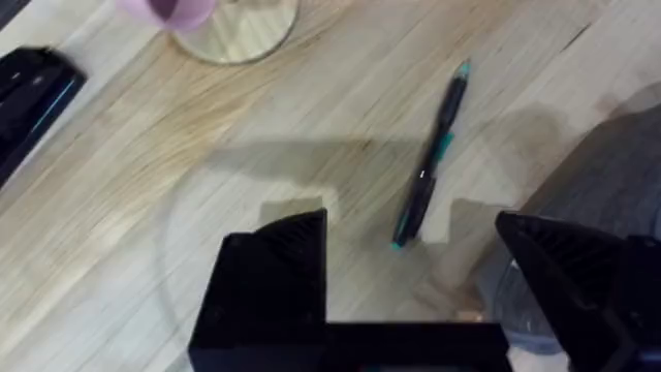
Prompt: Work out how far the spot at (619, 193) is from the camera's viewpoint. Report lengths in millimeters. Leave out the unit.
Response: 219

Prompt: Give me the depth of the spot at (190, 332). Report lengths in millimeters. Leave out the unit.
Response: 276

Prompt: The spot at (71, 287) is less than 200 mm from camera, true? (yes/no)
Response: No.

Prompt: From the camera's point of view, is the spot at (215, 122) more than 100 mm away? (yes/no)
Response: Yes.

